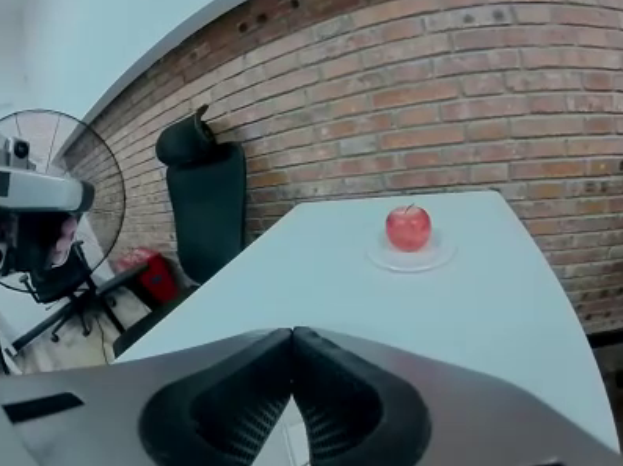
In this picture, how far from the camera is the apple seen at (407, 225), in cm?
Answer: About 37.6 cm.
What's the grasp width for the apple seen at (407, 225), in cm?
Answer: roughly 7.4 cm
